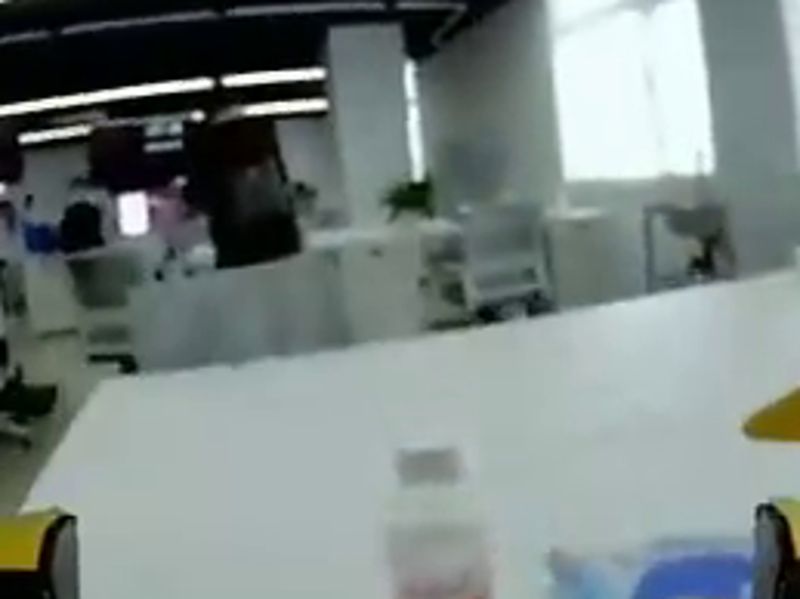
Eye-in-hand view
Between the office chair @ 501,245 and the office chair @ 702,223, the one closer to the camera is the office chair @ 702,223.
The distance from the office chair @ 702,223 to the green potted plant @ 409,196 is 1755 mm.
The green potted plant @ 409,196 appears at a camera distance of 3948 mm.
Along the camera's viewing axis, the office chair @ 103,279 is 2729 mm out.
